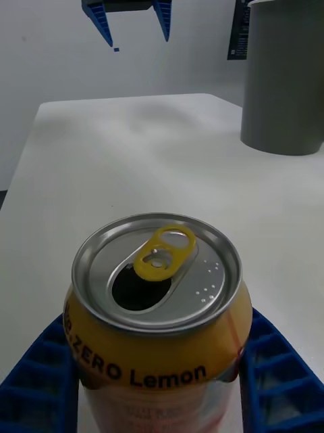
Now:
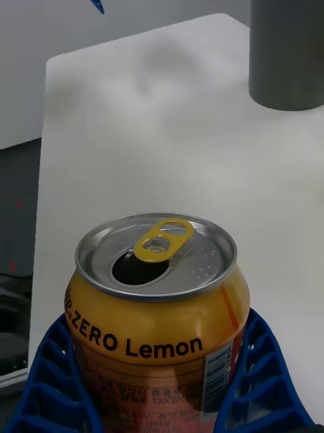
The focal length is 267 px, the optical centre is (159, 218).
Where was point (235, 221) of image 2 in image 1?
[244, 236]
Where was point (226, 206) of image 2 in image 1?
[231, 222]
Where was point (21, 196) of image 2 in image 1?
out of view
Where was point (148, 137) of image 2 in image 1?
[141, 161]
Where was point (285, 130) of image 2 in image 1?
[280, 168]
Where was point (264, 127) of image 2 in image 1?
[259, 164]
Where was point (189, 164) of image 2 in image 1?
[186, 184]
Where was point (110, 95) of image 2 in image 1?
[102, 129]
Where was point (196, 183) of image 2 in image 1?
[195, 200]
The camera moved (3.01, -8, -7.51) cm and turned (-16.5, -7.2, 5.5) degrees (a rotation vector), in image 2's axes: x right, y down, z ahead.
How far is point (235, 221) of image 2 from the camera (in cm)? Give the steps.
Match in image 1: (244, 236)
Lens distortion: small
With the camera's turn undone = (244, 236) rotated by (16.5, 7.2, -5.5) degrees = (283, 146)
Shift in y = 146 - 221 = -75 px
Pixels from centre = 146 - 218 = -72 px
Depth = (focal length * move down - pixels from centre * move ahead) / shift = (267 * (-8) - (-72) * (-7.51)) / (-75) = (-2136 - 540.72) / (-75) = -2676.72 / (-75) = 35.7 cm
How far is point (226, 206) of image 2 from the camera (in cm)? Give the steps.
Match in image 1: (231, 222)
Lens distortion: small
With the camera's turn undone = (231, 222) rotated by (16.5, 7.2, -5.5) degrees = (269, 132)
Shift in y = 132 - 206 = -74 px
Pixels from centre = 132 - 218 = -86 px
Depth = (focal length * move down - pixels from centre * move ahead) / shift = (267 * (-8) - (-86) * (-7.51)) / (-74) = (-2136 - 645.86) / (-74) = -2781.86 / (-74) = 37.6 cm
